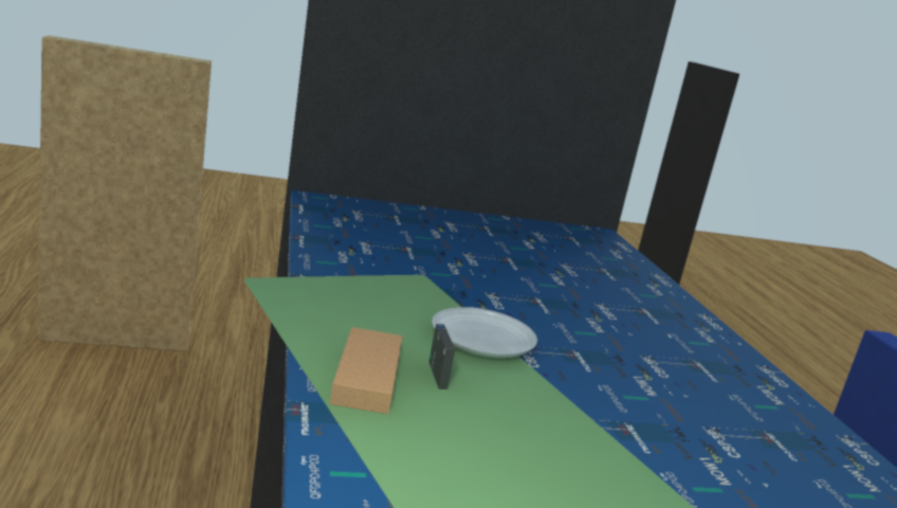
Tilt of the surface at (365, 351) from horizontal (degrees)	0°
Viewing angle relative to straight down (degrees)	72°
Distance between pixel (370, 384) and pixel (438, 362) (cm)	11.5 centimeters
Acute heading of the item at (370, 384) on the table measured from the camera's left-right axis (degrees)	89°
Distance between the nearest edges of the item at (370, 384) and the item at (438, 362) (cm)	3.9 centimeters
